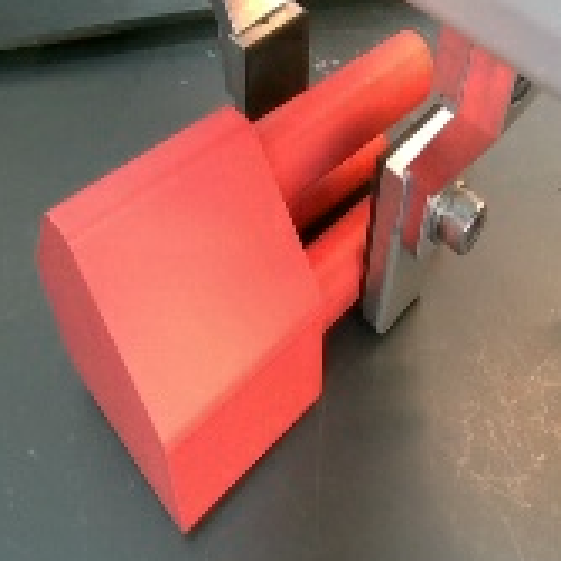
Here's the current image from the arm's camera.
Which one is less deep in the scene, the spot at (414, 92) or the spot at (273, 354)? spot at (273, 354)
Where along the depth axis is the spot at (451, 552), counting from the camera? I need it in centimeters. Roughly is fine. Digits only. 11
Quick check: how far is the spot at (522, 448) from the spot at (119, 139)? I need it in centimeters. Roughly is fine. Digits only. 15
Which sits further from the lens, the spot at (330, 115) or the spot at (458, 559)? spot at (330, 115)
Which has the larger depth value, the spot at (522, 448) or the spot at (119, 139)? spot at (119, 139)
